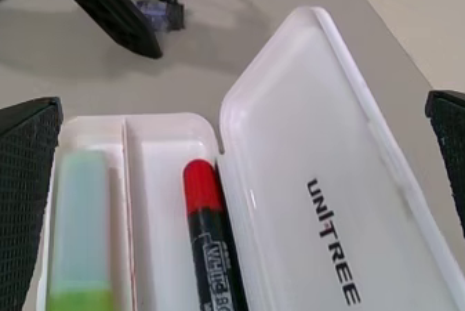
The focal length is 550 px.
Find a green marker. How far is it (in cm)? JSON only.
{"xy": [79, 310], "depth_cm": 21.8}
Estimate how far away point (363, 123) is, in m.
0.195
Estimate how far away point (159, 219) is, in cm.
26.5
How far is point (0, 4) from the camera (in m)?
0.382
